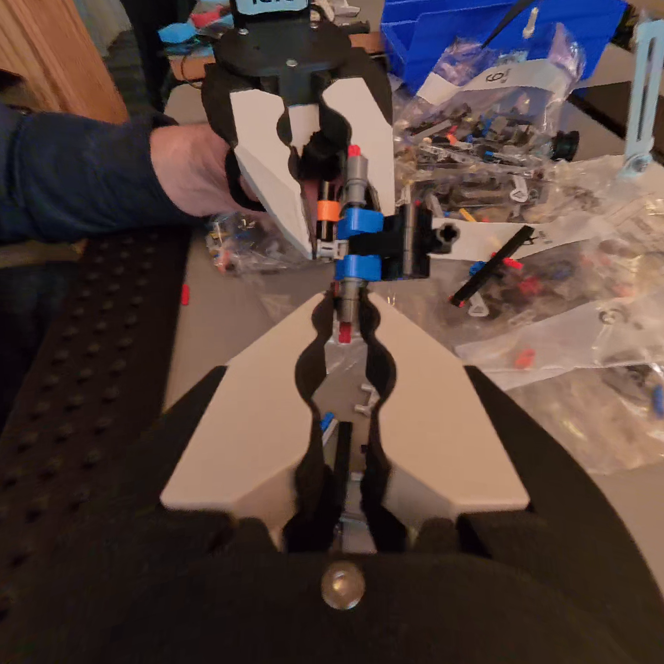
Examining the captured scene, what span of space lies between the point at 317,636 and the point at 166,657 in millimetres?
18

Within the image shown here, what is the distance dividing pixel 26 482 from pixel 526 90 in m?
0.555

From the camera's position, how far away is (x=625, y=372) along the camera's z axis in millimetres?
234

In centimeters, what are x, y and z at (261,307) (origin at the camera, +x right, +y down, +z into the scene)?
(-5.9, -2.1, 31.4)

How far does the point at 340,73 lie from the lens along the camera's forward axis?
194mm

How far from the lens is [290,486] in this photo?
6.9cm

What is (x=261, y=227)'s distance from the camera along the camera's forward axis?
362mm

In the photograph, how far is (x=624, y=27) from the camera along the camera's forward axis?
4.825ft

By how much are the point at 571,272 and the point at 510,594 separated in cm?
28.6

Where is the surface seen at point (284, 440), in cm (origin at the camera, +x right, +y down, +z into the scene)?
(-0.9, 2.2, 7.5)

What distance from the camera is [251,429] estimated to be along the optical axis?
78mm

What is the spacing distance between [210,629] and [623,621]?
54 millimetres

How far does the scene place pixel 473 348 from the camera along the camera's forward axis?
0.849ft

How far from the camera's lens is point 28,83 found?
573mm

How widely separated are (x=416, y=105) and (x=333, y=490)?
474 mm

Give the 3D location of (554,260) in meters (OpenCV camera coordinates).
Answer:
(0.171, -0.055, 0.274)

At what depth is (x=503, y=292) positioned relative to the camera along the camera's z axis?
282 millimetres

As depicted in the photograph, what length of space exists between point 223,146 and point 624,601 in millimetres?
295
